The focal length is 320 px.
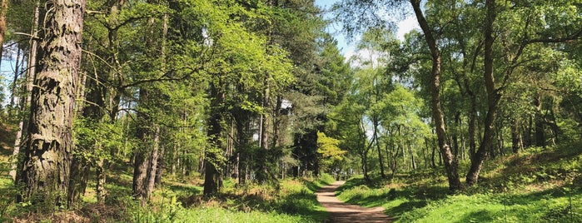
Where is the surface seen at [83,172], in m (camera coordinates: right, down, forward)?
(-4.89, 1.44, 7.52)

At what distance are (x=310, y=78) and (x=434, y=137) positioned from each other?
17038 mm

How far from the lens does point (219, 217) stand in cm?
764

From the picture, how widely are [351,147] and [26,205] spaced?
33989mm

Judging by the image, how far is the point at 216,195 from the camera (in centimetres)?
1335

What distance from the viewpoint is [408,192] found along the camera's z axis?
55.5 ft

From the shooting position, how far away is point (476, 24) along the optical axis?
14086mm

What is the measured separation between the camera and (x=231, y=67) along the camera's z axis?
722 cm

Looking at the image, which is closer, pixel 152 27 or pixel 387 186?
pixel 152 27

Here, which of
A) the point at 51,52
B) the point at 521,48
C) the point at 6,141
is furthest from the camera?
the point at 6,141

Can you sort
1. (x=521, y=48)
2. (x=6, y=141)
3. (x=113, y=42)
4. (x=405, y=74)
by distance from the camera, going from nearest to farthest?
(x=113, y=42) → (x=521, y=48) → (x=405, y=74) → (x=6, y=141)

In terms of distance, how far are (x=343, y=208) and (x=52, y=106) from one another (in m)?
14.5

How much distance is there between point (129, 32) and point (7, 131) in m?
26.3

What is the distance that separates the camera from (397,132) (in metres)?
29.9

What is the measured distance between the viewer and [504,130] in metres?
31.4

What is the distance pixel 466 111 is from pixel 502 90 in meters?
16.0

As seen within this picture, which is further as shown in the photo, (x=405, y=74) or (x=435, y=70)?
(x=405, y=74)

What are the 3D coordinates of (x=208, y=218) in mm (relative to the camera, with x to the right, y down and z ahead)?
(-1877, 2436, 7266)

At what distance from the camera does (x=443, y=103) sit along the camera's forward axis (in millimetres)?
26219

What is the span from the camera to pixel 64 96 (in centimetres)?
438

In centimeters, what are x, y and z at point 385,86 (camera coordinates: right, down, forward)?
(785, -205, 2662)

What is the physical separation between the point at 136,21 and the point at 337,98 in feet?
107

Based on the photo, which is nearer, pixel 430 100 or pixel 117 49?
pixel 117 49
